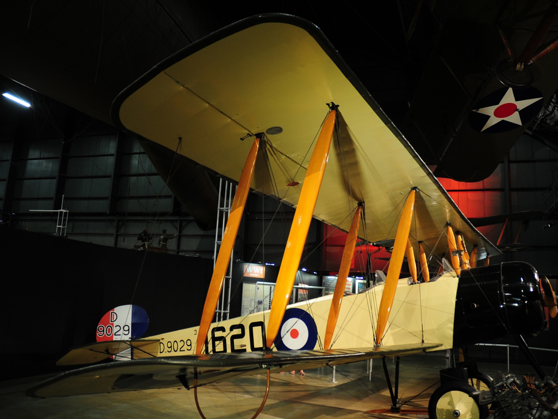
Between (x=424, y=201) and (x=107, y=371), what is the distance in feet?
13.7

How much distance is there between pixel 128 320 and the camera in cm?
834

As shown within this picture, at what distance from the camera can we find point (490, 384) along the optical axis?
3.87 metres

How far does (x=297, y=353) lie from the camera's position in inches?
114

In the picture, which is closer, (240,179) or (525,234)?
(240,179)

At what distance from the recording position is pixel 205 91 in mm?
3245

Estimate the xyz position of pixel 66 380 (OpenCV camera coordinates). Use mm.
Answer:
(-1056, 851, 1982)

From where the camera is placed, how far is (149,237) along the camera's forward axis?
35.5ft

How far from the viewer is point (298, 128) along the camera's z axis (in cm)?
375

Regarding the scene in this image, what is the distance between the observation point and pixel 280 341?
19.6 feet

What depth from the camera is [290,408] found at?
221 inches

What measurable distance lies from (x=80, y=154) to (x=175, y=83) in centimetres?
2033

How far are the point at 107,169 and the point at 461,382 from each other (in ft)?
63.9

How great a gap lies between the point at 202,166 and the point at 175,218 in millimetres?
15299

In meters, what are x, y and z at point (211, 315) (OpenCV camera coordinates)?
(-0.60, 0.95, 3.55)

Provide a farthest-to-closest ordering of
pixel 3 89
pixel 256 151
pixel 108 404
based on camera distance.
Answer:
pixel 3 89 → pixel 108 404 → pixel 256 151

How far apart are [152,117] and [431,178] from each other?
3080 millimetres

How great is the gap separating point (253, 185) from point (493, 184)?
14385 millimetres

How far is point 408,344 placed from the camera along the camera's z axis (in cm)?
513

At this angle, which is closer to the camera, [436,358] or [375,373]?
[375,373]

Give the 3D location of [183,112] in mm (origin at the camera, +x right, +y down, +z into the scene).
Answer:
(-845, -860, 3496)

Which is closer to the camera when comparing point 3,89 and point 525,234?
point 525,234

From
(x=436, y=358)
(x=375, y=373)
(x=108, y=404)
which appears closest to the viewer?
(x=108, y=404)
